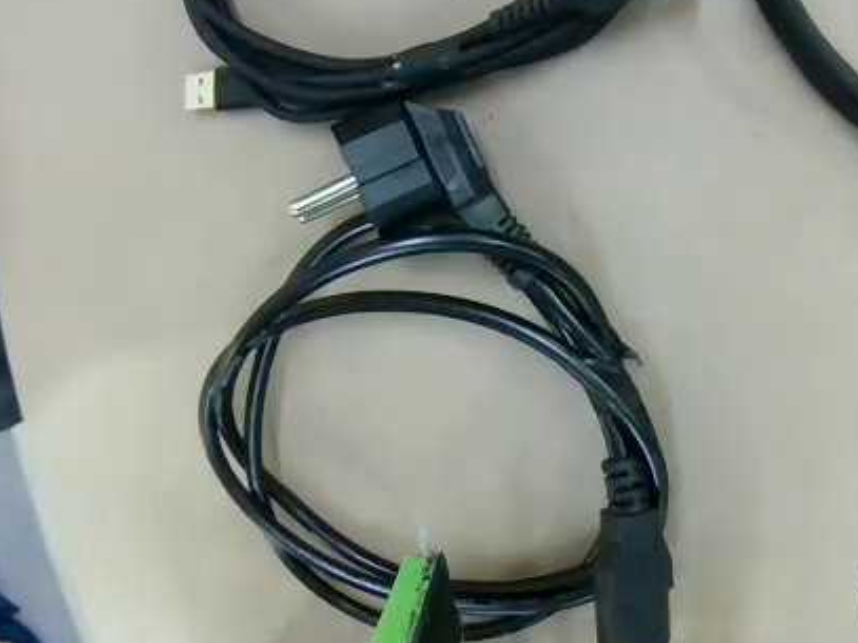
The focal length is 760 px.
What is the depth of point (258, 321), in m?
0.233
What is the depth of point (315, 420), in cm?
26.7
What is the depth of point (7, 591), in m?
1.909
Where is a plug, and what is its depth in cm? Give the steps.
Pixel: (412, 154)
Edges: (402, 104), (402, 226)
Apparent size = 226 − 104 = 122 px
Real size ≈ 3.3 cm
Distance from the camera = focal length × real size / apparent size = 760 × 3.3 / 122 = 20.6 cm
